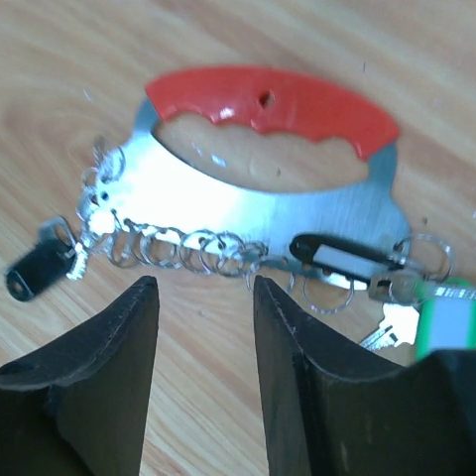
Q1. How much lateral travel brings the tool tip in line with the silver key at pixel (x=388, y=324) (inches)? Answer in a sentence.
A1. The TCP must translate sideways to align with the silver key at pixel (x=388, y=324), by 3.5 in right.

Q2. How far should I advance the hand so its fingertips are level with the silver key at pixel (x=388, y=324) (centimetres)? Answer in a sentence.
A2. Projected onto the approach axis, the distance from the fingertips to the silver key at pixel (x=388, y=324) comes to 1.0 cm.

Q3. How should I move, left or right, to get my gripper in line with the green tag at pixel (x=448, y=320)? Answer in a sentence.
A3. Relative to my fingers, the green tag at pixel (x=448, y=320) is on my right.

